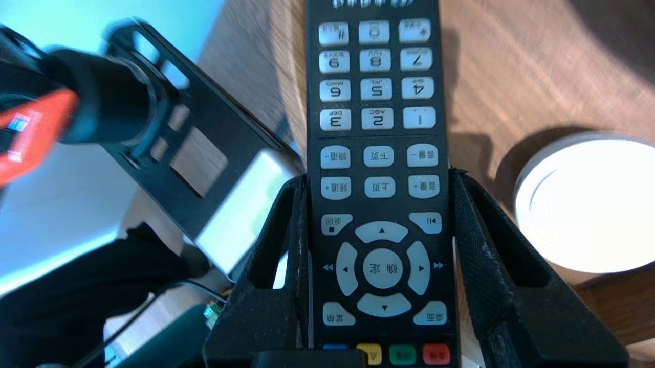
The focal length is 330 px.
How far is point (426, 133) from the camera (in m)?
0.091
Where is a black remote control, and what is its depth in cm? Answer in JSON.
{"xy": [353, 128], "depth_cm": 9.2}
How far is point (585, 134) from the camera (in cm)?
18.5
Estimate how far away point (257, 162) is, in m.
0.333
